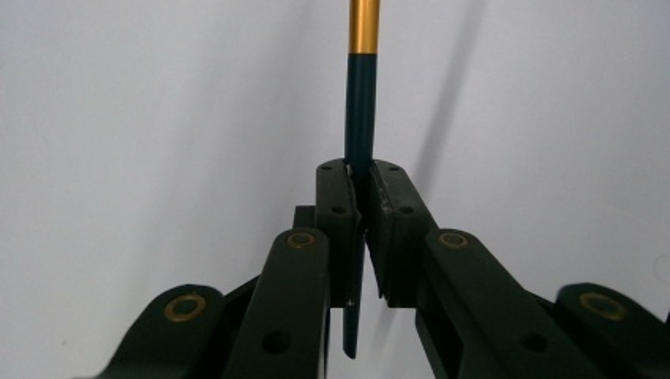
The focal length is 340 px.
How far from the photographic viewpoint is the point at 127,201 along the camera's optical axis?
0.175 meters

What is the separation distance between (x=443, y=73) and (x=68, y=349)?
0.237 metres

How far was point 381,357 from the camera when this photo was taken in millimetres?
166

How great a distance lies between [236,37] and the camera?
16.9 centimetres

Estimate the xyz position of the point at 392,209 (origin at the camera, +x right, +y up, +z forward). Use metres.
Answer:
(0.013, -0.004, 0.077)

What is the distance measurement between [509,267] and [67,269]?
0.223 meters

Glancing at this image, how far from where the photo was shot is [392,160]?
6.46 inches

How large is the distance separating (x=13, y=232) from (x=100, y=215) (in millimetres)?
50

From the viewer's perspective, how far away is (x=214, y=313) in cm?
5.6

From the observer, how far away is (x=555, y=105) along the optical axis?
0.158m

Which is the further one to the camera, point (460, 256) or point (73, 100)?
point (73, 100)

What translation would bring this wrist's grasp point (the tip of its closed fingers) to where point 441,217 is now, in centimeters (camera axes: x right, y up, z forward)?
(4.1, -1.1, 5.1)

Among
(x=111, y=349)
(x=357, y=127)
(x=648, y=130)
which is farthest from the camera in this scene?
(x=111, y=349)

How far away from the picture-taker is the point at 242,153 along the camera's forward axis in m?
0.170

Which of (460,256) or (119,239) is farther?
(119,239)

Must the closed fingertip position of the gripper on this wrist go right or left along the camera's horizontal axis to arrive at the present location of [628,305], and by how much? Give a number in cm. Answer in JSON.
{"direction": "right", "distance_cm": 3.9}

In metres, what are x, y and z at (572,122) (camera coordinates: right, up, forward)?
(0.110, 0.031, 0.158)

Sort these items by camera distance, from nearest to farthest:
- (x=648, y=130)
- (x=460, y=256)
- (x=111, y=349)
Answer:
1. (x=460, y=256)
2. (x=648, y=130)
3. (x=111, y=349)

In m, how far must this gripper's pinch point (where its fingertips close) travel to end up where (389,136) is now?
0.062

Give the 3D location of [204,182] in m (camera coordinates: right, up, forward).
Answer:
(-0.065, 0.004, 0.172)

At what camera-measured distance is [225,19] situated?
17.0cm

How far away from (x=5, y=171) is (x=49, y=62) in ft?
0.204

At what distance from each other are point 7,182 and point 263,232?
14.0 centimetres

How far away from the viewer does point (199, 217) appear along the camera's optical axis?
17.2 cm

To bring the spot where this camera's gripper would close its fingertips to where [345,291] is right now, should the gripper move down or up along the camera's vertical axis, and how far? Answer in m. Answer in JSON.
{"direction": "down", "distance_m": 0.022}

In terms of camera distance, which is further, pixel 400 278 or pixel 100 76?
pixel 100 76

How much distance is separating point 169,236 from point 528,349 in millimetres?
168
